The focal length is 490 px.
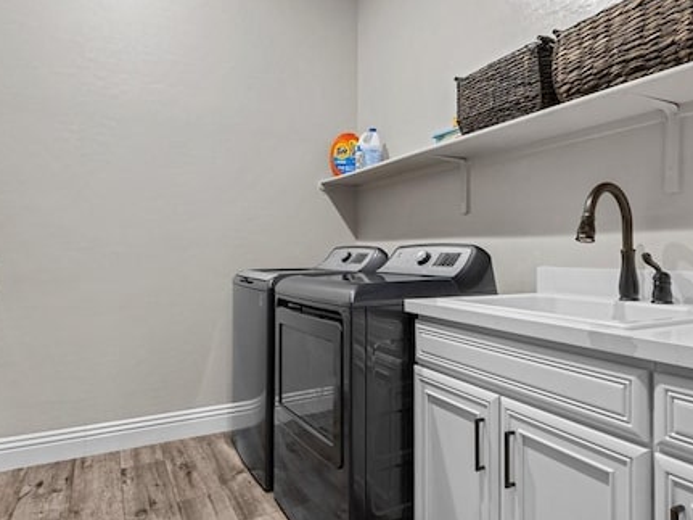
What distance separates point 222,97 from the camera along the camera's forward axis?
2.68 meters

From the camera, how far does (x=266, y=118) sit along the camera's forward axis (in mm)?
2783

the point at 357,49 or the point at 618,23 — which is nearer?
the point at 618,23

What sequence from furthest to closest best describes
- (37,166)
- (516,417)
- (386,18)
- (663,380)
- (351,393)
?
(386,18) > (37,166) > (351,393) > (516,417) > (663,380)

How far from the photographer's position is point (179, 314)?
2.57m

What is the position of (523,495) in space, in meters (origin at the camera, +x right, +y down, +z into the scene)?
(0.41, 0.54, 1.14)

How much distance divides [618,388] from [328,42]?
8.65 feet

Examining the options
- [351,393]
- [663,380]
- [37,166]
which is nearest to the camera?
[663,380]

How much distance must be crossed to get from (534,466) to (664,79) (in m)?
0.95

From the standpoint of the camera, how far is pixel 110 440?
242cm

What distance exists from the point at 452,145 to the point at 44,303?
1.96m

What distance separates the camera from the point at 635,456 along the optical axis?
0.90m

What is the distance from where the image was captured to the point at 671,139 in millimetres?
1396

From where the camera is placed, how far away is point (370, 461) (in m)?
1.47

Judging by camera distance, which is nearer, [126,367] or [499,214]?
[499,214]

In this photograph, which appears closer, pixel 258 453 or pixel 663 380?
pixel 663 380

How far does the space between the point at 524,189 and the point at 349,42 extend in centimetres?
170

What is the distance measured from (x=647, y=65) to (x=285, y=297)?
1333 mm

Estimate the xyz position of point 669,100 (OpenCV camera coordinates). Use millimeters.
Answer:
(884, -436, 1328)

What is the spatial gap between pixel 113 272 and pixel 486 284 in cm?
177

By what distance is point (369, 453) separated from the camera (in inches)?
57.9

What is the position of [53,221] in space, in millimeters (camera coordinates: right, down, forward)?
(-1370, -183, 2309)

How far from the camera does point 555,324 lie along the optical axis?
3.41ft
